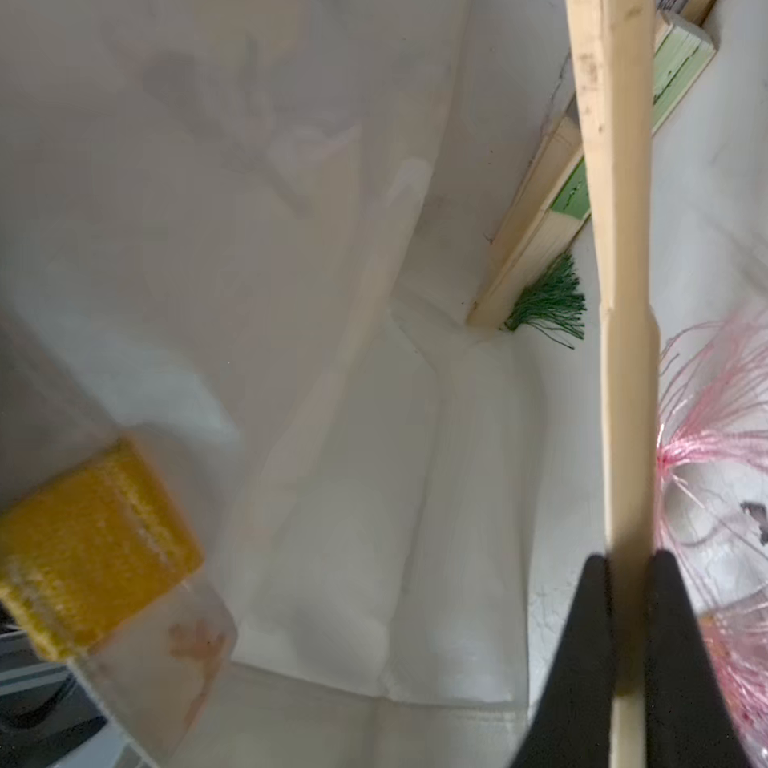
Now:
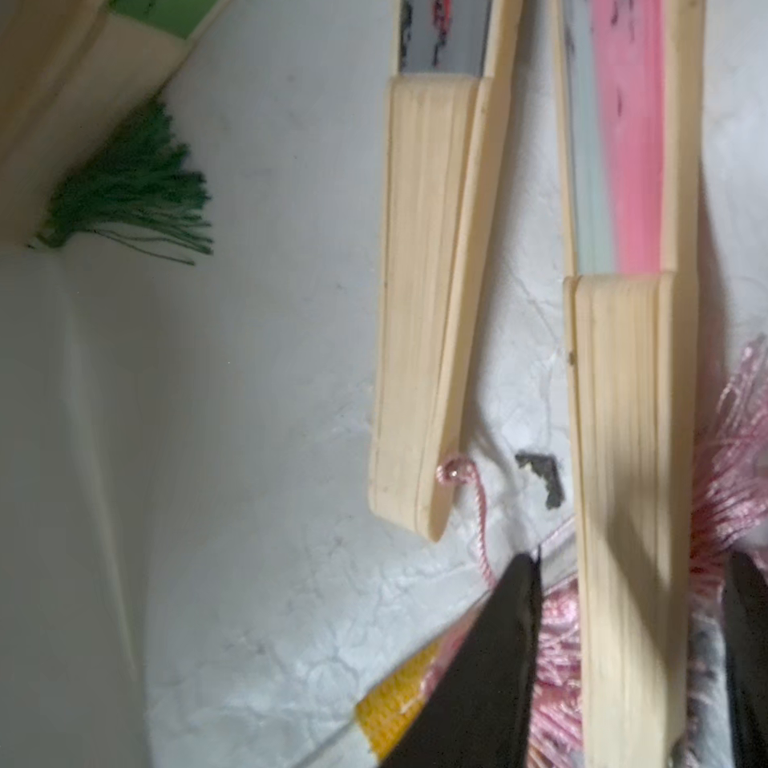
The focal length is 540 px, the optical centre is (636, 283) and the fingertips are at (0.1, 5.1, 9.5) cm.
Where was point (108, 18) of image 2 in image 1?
[548, 213]
